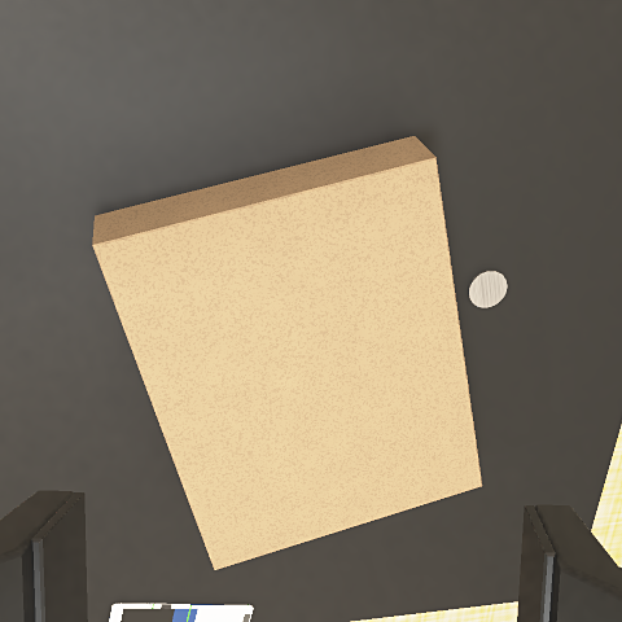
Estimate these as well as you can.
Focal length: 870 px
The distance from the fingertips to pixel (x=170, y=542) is 40.1 centimeters.
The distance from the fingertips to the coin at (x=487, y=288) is 35.6 centimeters.
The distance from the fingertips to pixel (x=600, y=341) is 41.2 centimeters.
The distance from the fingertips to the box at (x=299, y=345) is 29.4 centimeters.
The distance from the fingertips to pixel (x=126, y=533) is 39.6 centimeters.
